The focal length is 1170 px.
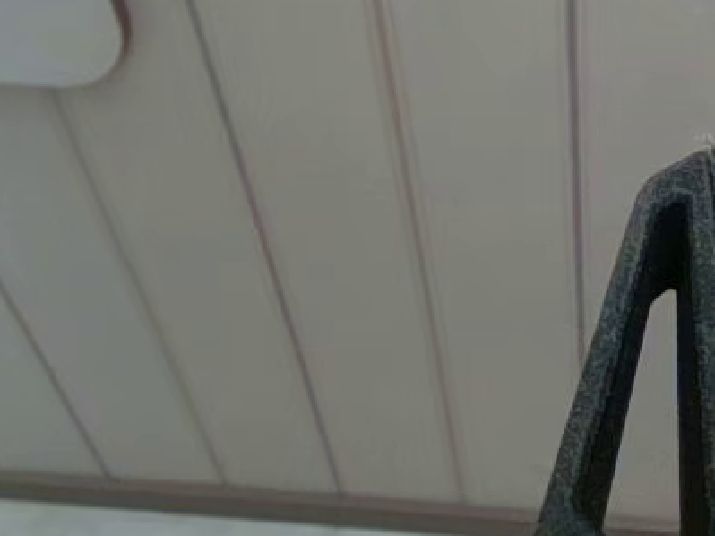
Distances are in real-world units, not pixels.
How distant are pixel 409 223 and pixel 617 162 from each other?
0.17m

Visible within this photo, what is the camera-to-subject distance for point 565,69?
741mm

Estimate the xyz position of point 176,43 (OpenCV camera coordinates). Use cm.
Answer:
(-11.1, -14.7, 80.5)

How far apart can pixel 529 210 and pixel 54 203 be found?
36.2 centimetres

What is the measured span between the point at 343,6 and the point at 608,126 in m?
0.19

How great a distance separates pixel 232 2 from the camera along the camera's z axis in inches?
30.23

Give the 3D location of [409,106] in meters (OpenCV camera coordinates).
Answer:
(0.038, -0.109, 0.798)

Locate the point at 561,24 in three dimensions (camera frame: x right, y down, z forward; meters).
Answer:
(0.128, -0.152, 0.716)

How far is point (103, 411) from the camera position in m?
1.16

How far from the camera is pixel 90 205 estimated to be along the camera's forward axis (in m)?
0.94

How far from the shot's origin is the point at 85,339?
3.538ft

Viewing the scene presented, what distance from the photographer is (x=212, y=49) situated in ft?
2.63

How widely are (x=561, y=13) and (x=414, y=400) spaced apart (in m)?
0.44

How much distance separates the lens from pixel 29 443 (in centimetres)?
122.7

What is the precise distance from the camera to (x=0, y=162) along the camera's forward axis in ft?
3.06

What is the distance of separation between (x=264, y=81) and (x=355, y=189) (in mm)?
106

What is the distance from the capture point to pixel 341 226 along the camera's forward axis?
0.90 m
